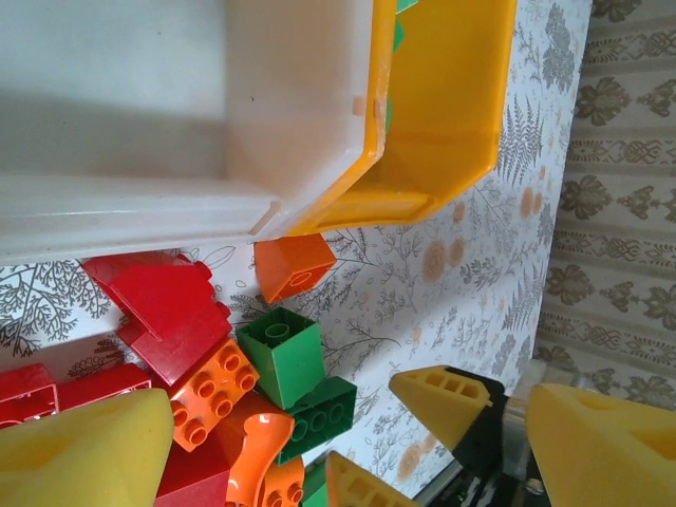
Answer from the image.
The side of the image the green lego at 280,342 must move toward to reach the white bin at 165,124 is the left.
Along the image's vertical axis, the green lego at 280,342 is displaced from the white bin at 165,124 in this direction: down.
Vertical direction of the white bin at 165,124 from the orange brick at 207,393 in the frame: up
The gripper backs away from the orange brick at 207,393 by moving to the right.
